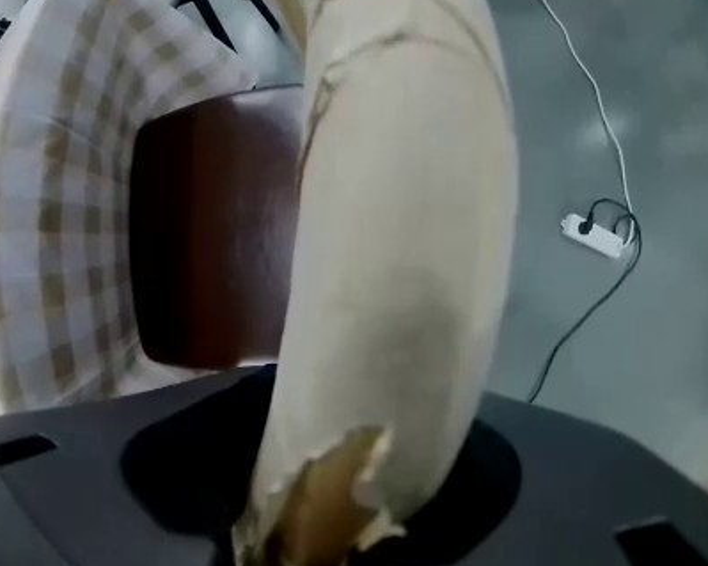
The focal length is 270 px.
How much further away from here is the surface at (295, 70) than the surface at (176, 57)? (in millimeters)
Answer: 405 mm
Estimate how far the surface at (210, 57) lies from the surface at (94, 157) in the physical scene. (in millimeters)
Answer: 264 mm
Measure the surface at (552, 375) to the surface at (243, 144), straight line. (in millimeters)
Answer: 923 mm
Given the surface at (534, 194) and the surface at (243, 144), return the one farther from the camera.
Answer: the surface at (534, 194)
How far is the surface at (94, 157) from me, looking through this camera? (in millimeters)
Answer: 187 mm
Is the surface at (210, 57) in front of the surface at (552, 375), as seen from the camera?
Answer: yes
Distance, the surface at (534, 194) to the surface at (295, 70)? (in millimeters)
Answer: 799 mm
